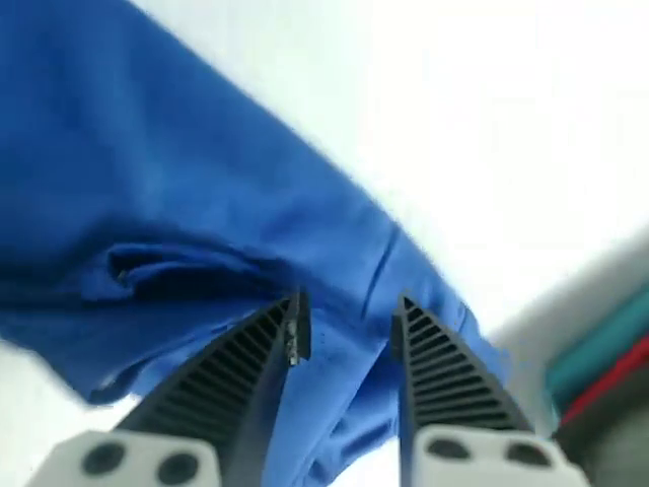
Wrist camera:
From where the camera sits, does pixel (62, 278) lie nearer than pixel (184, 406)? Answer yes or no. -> No.
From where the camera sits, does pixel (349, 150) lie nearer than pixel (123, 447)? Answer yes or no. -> No.
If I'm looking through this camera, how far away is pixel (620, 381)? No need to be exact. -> 160 millimeters.
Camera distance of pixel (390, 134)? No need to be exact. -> 166 millimeters.
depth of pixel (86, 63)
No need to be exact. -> 146 millimeters.
